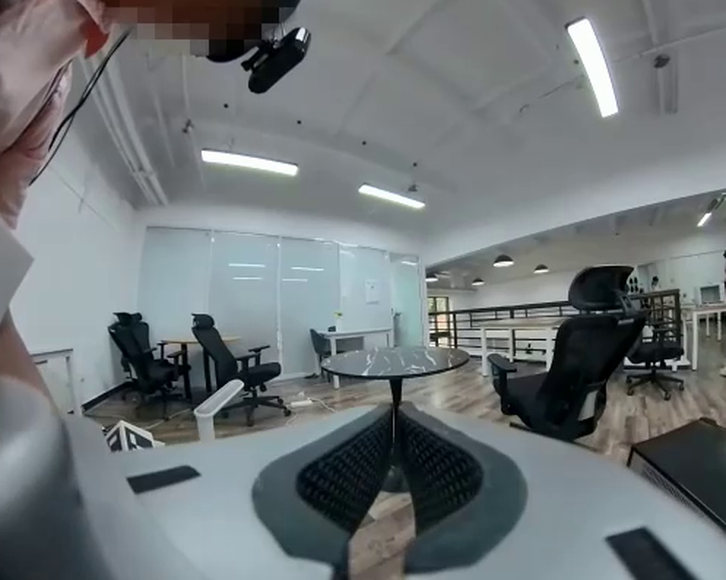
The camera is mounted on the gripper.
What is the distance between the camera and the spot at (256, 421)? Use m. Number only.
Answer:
1.80
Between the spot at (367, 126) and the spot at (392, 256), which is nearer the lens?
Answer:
spot at (367, 126)
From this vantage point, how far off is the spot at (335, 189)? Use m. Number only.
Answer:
4.16
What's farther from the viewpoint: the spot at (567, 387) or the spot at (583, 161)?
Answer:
spot at (583, 161)
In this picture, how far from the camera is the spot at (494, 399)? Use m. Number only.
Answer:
1.83
